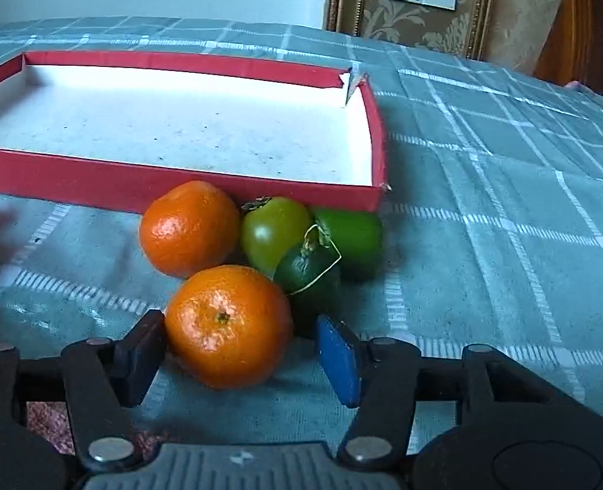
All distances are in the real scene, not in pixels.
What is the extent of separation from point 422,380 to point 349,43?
1.957ft

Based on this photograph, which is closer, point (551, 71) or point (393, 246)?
point (393, 246)

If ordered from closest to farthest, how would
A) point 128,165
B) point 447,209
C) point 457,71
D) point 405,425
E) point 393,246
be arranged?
point 405,425
point 128,165
point 393,246
point 447,209
point 457,71

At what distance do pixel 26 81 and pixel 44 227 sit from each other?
24.0 cm

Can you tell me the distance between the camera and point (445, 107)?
1.416 feet

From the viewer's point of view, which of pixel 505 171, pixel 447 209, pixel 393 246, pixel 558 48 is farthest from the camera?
pixel 558 48

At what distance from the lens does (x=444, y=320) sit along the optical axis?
7.68 inches

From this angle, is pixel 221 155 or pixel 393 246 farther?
pixel 221 155

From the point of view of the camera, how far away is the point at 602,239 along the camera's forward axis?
0.28 meters

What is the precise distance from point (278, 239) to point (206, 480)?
0.14 metres

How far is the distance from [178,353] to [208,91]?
0.28 m

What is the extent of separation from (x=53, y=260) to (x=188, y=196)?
2.99 inches

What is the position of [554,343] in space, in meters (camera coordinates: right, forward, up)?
(0.128, 0.192, -0.050)

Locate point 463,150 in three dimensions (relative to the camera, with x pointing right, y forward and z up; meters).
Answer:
(0.139, 0.349, 0.077)

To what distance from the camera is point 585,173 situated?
0.36m

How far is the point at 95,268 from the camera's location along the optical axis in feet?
0.62

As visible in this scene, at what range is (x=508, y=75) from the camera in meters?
0.61

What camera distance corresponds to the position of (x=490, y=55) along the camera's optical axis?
100.0cm

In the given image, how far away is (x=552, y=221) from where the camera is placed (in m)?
0.28

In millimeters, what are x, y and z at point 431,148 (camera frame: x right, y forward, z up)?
(107, 341, 77)

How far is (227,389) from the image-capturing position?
0.14m

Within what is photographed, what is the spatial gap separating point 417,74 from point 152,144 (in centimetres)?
36.7

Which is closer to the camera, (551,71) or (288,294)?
(288,294)
